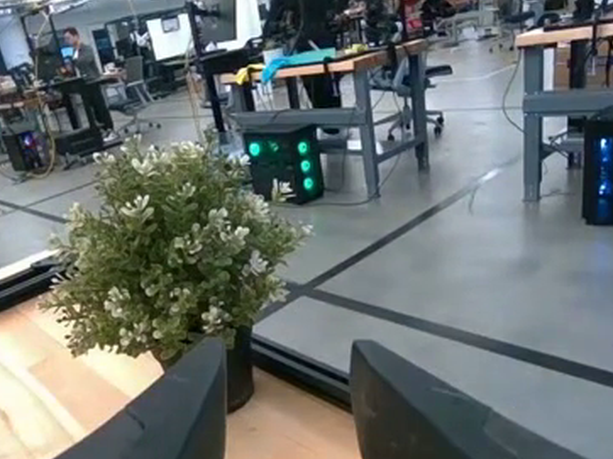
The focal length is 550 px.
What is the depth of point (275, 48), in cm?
364.3
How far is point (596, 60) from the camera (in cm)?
287.9
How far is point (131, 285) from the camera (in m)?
0.368
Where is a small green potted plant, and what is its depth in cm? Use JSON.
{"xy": [183, 244], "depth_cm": 35.4}
